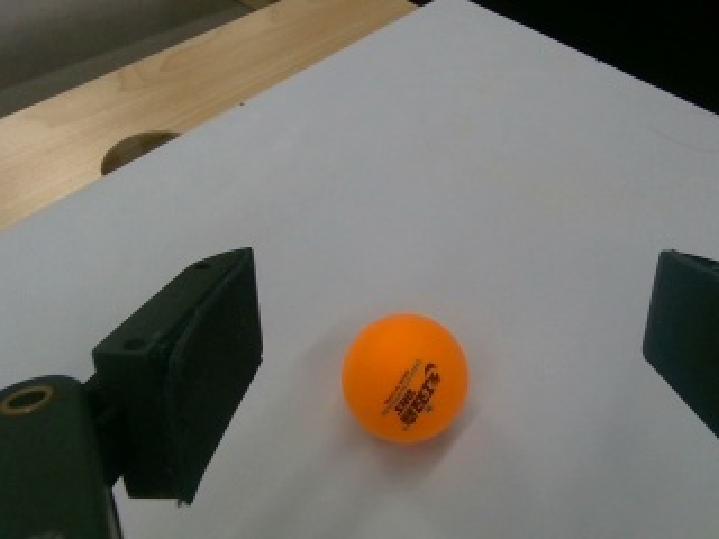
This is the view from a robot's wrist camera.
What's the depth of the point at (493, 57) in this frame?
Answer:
305 millimeters.
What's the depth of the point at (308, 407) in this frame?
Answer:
170 millimeters.
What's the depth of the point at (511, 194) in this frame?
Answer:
234 millimeters.
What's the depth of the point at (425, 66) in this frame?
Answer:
296 millimeters.
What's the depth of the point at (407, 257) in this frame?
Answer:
210 millimeters.
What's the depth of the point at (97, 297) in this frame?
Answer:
195 millimeters.
